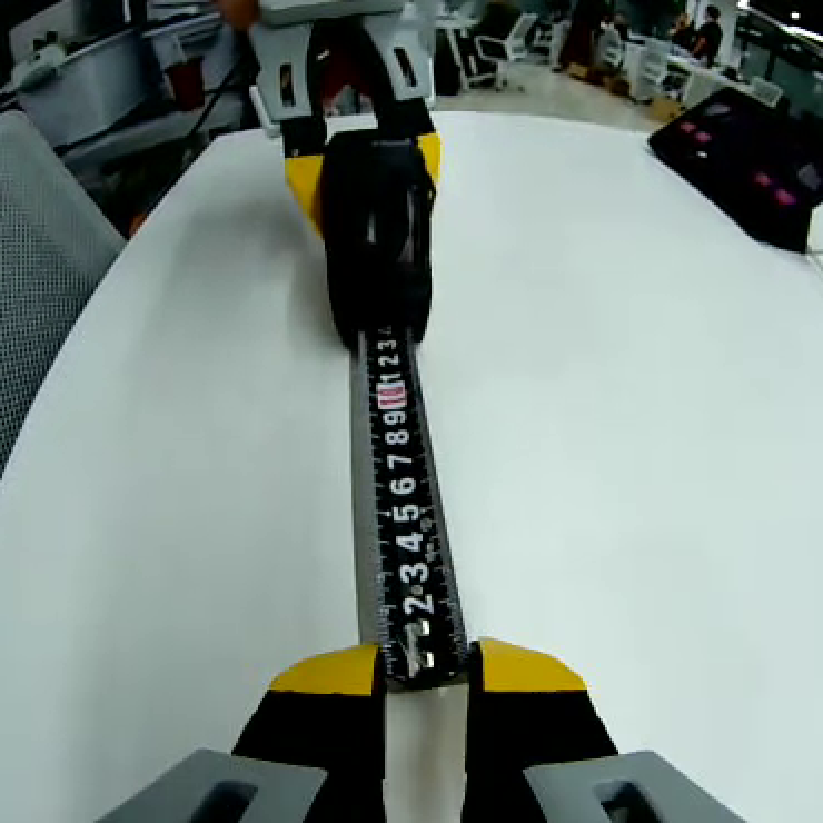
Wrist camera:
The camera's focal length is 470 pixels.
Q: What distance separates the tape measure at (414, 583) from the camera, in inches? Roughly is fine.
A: Close to 5 inches.
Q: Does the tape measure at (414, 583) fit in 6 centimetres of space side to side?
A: yes
